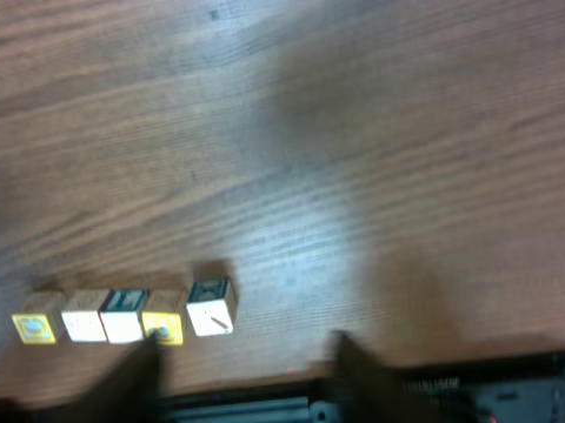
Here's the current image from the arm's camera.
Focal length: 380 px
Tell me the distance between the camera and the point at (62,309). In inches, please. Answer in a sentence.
The point at (62,309) sits about 11.9 inches away.
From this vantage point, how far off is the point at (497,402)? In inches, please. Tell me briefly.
Somewhere near 13.2 inches.
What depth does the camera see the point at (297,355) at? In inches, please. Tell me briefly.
13.2 inches.
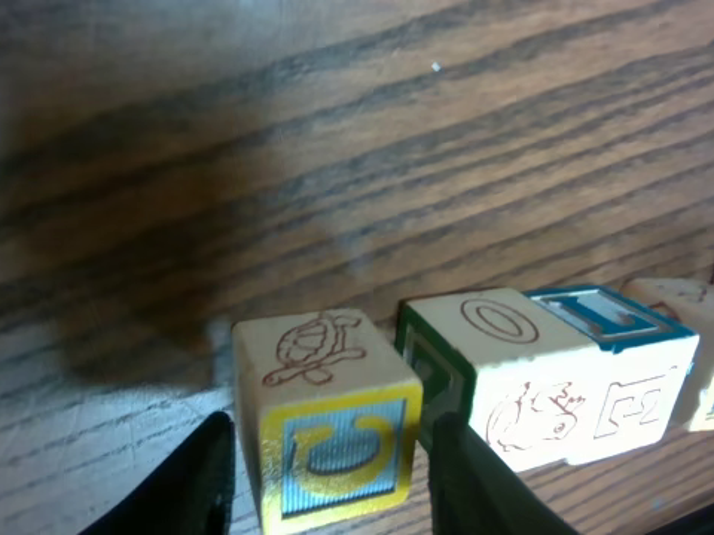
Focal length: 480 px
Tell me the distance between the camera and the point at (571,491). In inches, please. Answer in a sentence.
The point at (571,491) sits about 6.8 inches away.
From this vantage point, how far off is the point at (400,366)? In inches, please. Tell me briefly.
Somewhere near 3.5 inches.
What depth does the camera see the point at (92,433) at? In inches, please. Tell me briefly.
3.9 inches.
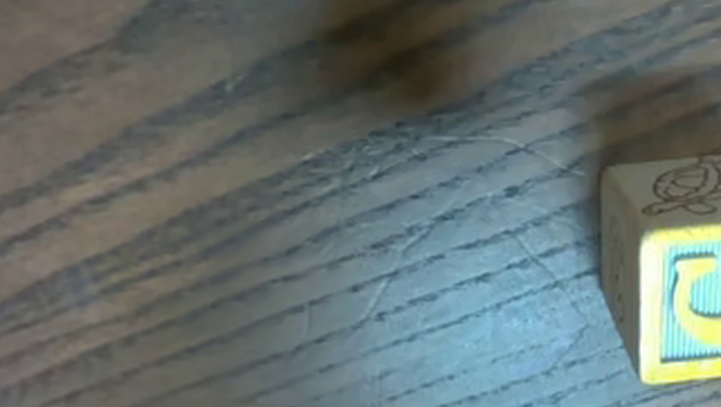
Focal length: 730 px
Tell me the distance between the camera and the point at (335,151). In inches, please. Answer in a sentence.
The point at (335,151) sits about 5.5 inches away.
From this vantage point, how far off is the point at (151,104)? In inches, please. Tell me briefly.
Somewhere near 5.5 inches.
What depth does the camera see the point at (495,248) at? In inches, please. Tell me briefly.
5.7 inches.
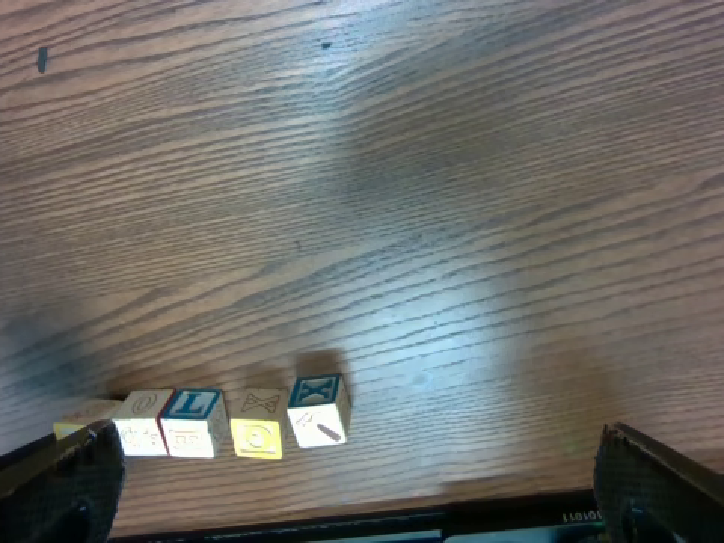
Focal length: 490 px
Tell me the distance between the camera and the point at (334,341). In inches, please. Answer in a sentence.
The point at (334,341) sits about 11.6 inches away.
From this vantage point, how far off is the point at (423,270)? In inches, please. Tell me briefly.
Somewhere near 10.6 inches.
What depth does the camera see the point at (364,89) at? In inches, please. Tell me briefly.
9.2 inches.
